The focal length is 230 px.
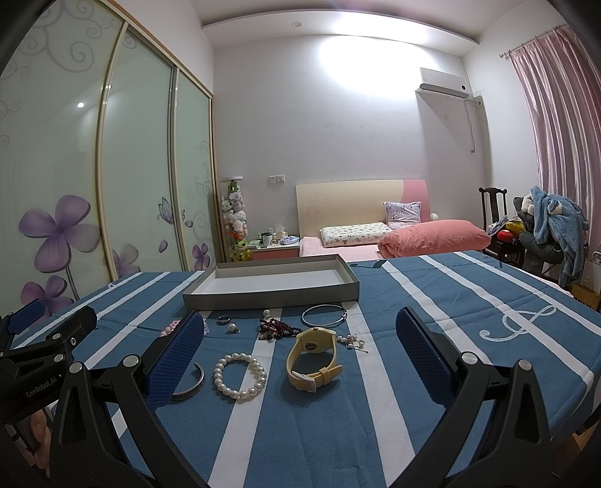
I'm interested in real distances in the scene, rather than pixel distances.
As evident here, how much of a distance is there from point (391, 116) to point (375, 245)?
1547 mm

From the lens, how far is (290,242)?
2244mm

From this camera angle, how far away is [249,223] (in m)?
2.481

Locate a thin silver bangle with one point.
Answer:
(324,315)

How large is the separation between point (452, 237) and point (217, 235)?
2.203 meters

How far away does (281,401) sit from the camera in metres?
0.188

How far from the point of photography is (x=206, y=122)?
212.4 cm

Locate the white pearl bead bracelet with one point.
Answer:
(240, 375)

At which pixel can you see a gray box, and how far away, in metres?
(271, 297), 0.386 metres

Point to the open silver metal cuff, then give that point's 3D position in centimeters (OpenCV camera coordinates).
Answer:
(190, 383), at (-12.6, 16.0, 20.8)

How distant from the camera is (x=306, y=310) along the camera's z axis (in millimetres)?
372

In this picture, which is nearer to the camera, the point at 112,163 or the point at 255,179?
the point at 112,163

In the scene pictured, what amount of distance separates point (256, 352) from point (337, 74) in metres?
2.860

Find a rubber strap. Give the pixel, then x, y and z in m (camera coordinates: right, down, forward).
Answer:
(314,359), at (0.016, 0.137, 0.252)

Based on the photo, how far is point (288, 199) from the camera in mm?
2429

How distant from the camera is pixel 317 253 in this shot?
72.51 inches

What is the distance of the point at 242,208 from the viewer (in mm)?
2327

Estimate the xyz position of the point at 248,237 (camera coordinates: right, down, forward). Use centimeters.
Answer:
(-57.3, -6.8, 250.2)

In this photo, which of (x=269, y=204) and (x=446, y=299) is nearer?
(x=446, y=299)

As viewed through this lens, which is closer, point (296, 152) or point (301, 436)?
point (301, 436)

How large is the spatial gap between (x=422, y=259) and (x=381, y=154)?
209.0 cm

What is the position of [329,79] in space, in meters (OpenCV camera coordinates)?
(0.339, -1.885, 2.161)
